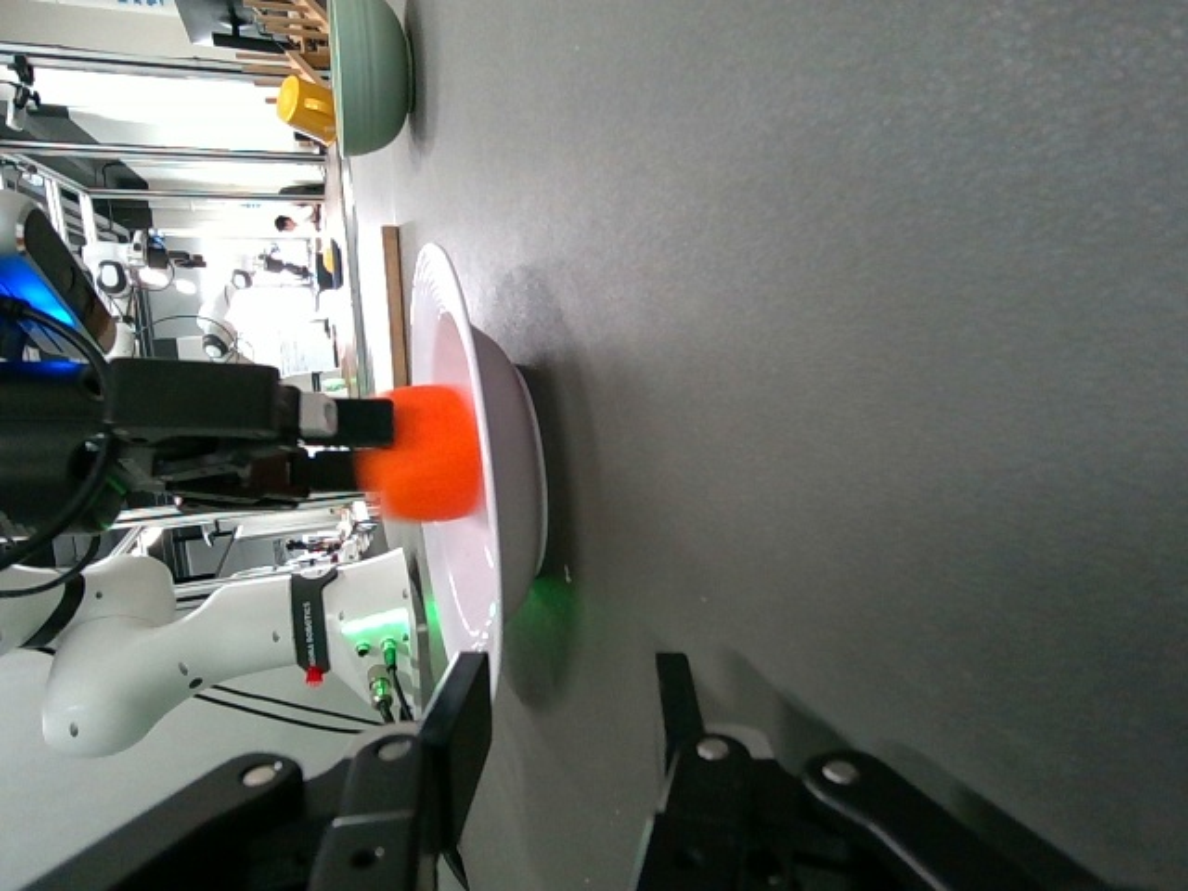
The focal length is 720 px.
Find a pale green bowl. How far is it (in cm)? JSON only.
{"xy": [368, 45], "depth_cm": 52.8}
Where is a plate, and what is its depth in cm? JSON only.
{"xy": [448, 348], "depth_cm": 37.1}
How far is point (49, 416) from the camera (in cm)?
28.1
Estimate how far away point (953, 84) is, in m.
0.100
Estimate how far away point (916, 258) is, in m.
0.109
